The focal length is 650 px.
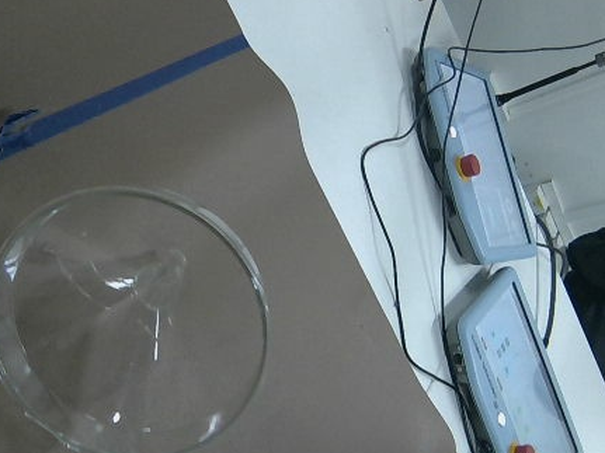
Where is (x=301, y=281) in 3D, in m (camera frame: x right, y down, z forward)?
(-0.001, 0.036, 0.430)

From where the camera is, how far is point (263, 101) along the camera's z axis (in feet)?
1.464

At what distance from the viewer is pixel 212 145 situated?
0.397 meters

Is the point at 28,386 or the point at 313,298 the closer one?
the point at 28,386

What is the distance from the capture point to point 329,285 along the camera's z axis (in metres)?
0.453

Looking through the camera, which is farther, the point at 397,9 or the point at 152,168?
the point at 397,9

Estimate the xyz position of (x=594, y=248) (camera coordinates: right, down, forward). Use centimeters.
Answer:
(69.2, 5.5, 160.8)

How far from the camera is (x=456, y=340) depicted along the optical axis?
77.2 cm

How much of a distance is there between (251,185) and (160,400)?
0.155m

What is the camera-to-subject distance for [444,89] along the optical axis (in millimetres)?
882

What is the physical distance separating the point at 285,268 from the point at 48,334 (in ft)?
0.576

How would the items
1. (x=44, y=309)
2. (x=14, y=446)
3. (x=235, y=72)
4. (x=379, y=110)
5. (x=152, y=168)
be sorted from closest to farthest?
(x=14, y=446) < (x=44, y=309) < (x=152, y=168) < (x=235, y=72) < (x=379, y=110)

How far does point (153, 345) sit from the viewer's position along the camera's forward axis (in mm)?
322

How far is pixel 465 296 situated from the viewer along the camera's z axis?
33.78 inches

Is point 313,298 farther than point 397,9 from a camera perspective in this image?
No

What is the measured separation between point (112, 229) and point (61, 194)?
0.031 m

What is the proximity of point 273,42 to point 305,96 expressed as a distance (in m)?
0.064

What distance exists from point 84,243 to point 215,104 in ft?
0.467

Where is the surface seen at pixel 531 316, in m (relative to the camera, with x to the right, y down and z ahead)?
(0.318, 0.126, 0.933)

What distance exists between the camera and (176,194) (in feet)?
1.192

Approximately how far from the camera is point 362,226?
0.713m

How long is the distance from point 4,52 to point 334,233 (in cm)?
25.3

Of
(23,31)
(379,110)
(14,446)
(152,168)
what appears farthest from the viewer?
(379,110)
